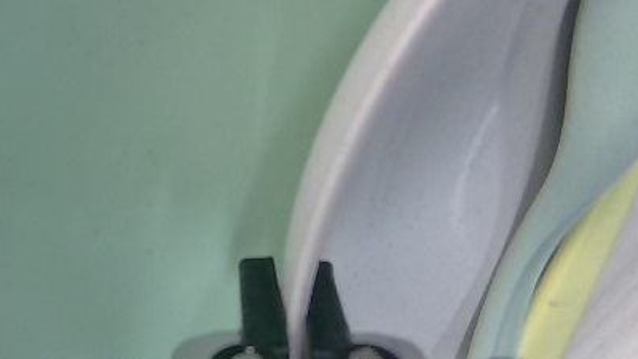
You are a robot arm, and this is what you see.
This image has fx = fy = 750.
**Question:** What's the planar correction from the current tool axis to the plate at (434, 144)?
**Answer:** Right by 37 mm / up by 29 mm

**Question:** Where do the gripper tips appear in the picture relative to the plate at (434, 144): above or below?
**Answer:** Below

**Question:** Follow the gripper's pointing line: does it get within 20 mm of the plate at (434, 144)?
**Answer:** No

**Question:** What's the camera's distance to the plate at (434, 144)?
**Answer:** Roughly 181 mm

